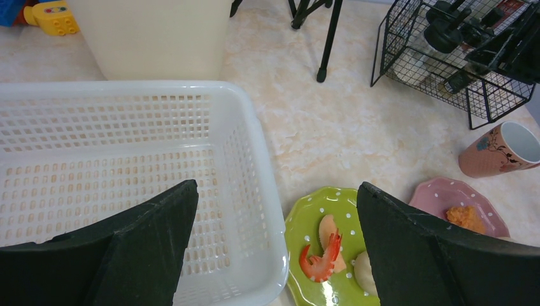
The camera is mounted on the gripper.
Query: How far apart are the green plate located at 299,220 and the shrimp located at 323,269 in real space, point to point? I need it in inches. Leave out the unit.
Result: 2.9
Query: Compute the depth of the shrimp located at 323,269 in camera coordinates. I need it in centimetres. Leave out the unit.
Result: 35.8
